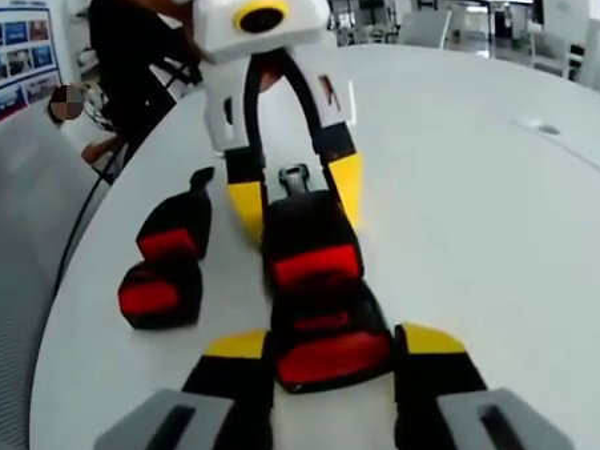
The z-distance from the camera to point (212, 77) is 15.0 centimeters.
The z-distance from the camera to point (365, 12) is 455.3 centimeters.
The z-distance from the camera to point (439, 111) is 34.5 centimeters.
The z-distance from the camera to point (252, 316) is 15.1 centimeters.
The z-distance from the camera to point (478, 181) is 20.3 centimeters.
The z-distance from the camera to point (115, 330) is 15.5 centimeters.
